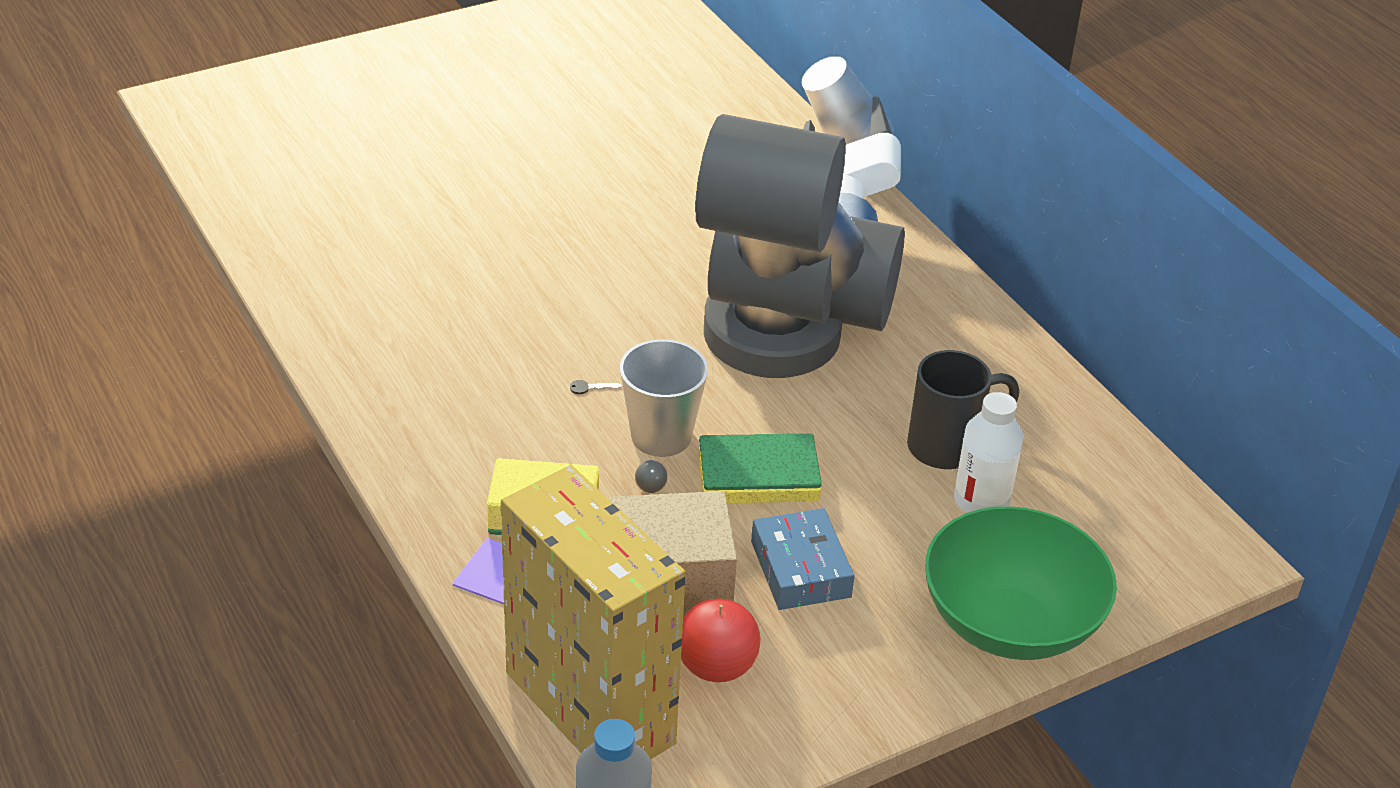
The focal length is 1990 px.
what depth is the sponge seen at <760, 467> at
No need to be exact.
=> 6 feet
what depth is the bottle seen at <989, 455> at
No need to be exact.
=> 6 feet
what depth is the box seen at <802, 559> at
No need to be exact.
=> 6 feet
